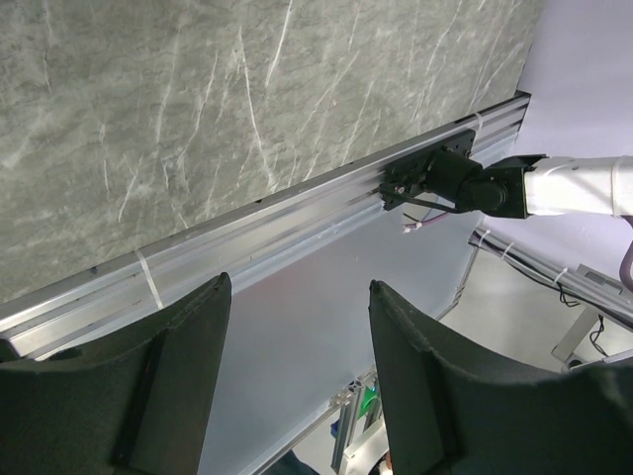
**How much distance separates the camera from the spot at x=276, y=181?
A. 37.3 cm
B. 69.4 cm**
A

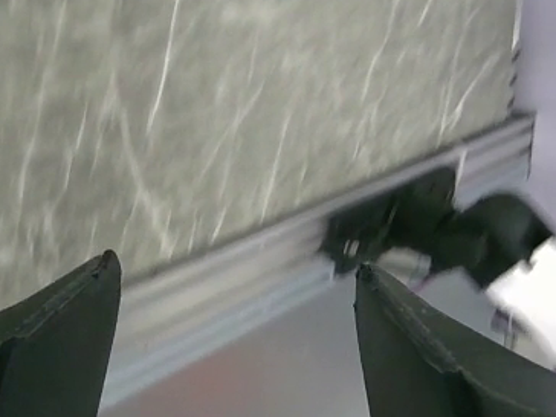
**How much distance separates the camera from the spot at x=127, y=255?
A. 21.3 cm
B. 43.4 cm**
B

